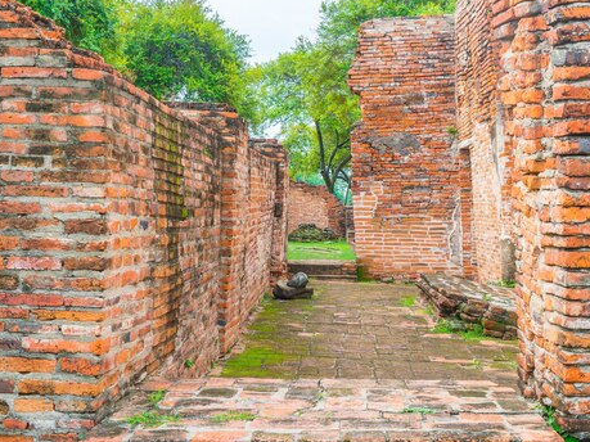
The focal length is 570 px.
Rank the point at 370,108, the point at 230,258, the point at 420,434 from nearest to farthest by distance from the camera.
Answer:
the point at 420,434 → the point at 230,258 → the point at 370,108

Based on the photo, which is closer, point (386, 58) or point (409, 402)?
point (409, 402)

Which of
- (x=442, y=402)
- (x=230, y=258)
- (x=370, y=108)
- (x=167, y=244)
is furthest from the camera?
(x=370, y=108)

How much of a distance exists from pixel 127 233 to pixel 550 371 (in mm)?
2363

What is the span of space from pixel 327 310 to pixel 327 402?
17.5ft

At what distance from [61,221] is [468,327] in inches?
214

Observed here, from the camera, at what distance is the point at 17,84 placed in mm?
2812

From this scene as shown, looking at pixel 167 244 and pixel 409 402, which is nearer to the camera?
pixel 409 402

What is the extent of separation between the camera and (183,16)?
23814 mm

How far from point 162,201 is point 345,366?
8.83ft

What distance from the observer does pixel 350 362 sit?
5.70m

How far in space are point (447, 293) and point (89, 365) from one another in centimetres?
550

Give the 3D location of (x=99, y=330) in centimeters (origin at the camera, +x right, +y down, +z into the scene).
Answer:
(-96, 54, 281)

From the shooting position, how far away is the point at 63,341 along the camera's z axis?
2794 millimetres

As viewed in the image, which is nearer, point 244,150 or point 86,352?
point 86,352

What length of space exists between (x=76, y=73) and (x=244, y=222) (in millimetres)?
4343

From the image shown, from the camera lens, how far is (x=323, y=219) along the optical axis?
25.5 meters

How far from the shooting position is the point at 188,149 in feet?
15.2

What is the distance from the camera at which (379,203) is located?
11677mm

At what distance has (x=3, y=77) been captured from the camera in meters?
2.81

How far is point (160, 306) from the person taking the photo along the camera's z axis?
12.6 feet

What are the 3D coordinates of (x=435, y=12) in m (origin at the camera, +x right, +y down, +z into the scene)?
(4.88, -7.28, 20.05)

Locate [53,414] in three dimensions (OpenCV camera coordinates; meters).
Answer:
(-1.19, 0.95, 2.80)
